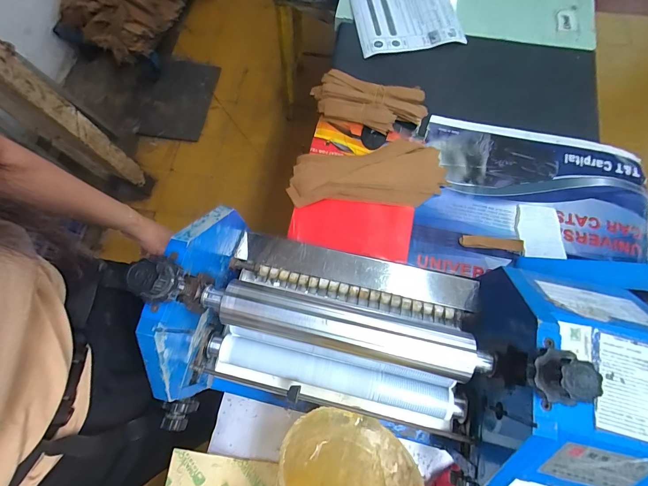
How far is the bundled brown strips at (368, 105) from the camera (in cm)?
61.4
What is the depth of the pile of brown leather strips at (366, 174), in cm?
57.3
